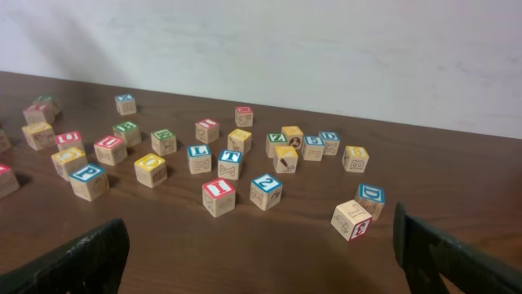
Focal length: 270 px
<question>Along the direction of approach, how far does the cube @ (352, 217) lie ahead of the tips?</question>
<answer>Roughly 6.5 in.</answer>
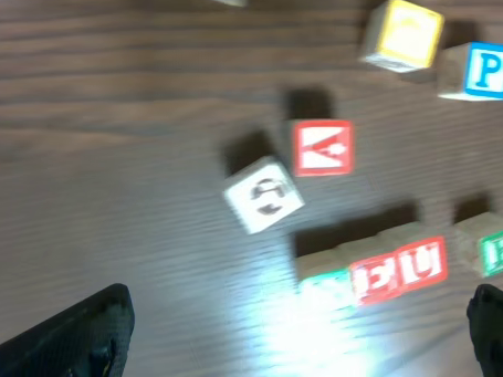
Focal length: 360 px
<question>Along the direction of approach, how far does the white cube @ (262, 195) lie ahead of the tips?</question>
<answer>Roughly 4.0 in.</answer>
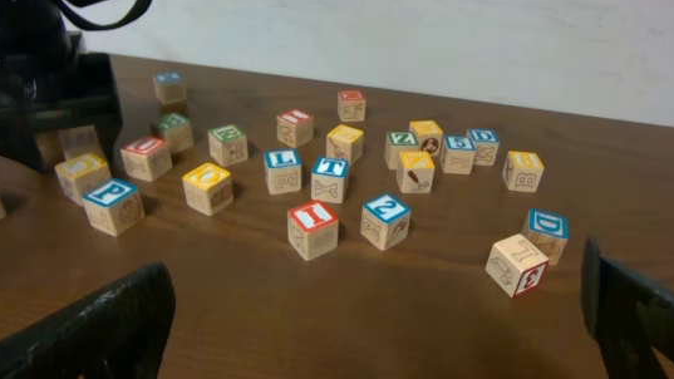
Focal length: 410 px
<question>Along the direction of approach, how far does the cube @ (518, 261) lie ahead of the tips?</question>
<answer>Roughly 6.5 in.</answer>
